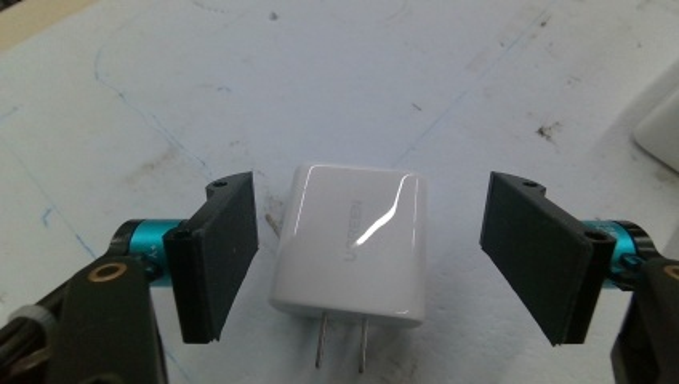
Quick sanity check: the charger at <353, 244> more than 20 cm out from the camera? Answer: No.
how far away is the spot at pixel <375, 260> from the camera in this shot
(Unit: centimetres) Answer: Approximately 10.4 cm.
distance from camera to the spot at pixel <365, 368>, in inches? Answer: Approximately 4.6 in.
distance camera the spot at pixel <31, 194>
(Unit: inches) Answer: Approximately 5.9 in.
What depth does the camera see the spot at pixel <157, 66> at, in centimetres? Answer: Approximately 18.3 cm.
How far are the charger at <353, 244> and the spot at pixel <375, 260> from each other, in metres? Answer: Approximately 0.008 m.
